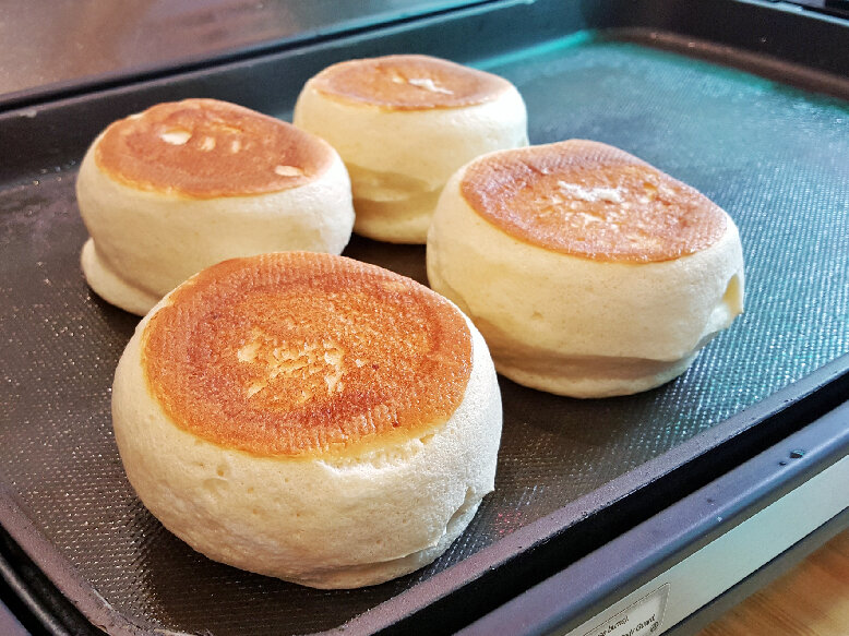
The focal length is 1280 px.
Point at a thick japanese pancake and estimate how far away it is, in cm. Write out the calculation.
Pixel: (309, 419)
Opposite edges: (116, 383), (495, 452)
Apparent size = √((495 - 116)² + (452 - 383)²) = 385 px
True size ≈ 9.9 cm
Distance from the camera = focal length × true size / apparent size = 1280 × 9.9 / 385 = 32.9 cm
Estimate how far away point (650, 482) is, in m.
0.334
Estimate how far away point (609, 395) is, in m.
0.402
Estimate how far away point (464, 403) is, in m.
0.333
